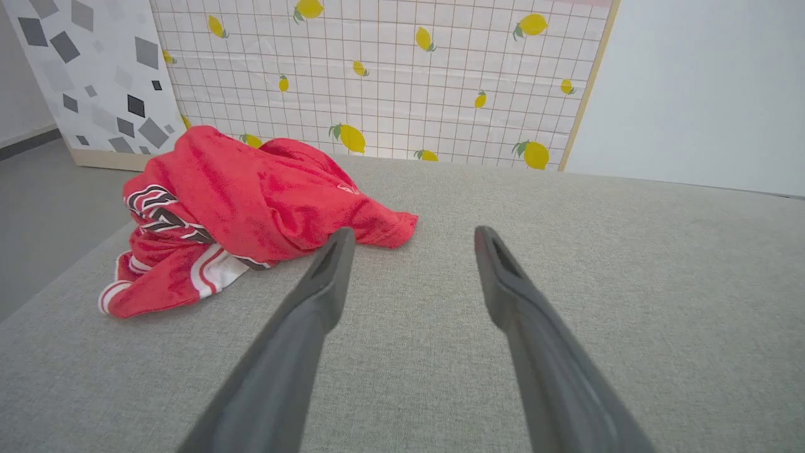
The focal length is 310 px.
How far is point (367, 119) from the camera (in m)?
0.95
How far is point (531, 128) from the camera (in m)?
0.92
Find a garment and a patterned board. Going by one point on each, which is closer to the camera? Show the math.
Garment: at (239, 206), depth ≈ 22.5 cm
Patterned board: at (445, 80), depth ≈ 87.3 cm
Compare the depths: 22.5 < 87.3
Closer: garment
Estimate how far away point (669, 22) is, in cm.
89.8
